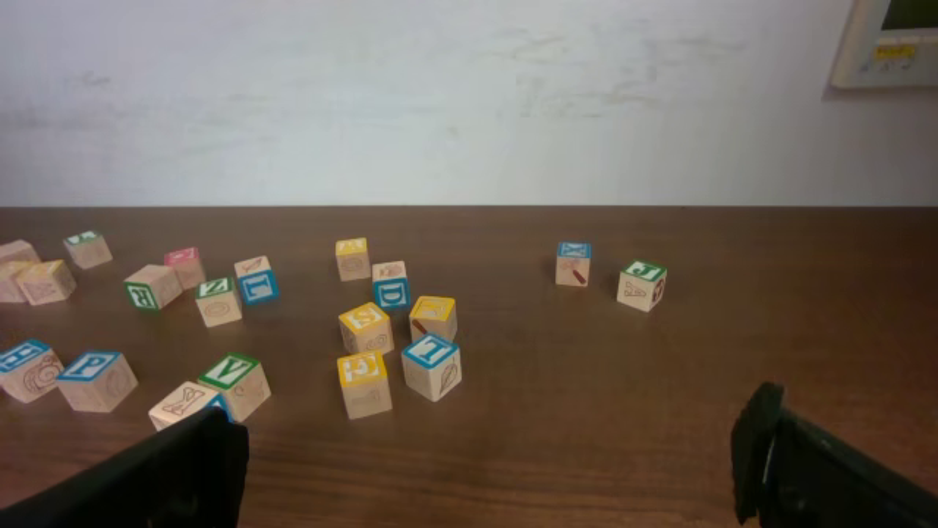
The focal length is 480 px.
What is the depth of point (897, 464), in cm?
27.3
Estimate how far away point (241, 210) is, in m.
0.656
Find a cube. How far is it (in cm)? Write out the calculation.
Location: (431, 357)
Edges: (409, 386), (456, 344)
Size in pixels = √((456 - 409)² + (386 - 344)²) = 63 px
True size ≈ 4.5 cm
Depth = focal length · true size / size in pixels = 480 · 4.5 / 63 = 34.3 cm
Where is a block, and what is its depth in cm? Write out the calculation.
Location: (95, 380)
Edges: (78, 359), (118, 404)
Size in pixels = √((118 - 78)² + (404 - 359)²) = 60 px
True size ≈ 4.2 cm
Depth = focal length · true size / size in pixels = 480 · 4.2 / 60 = 33.6 cm
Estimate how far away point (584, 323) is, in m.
0.402
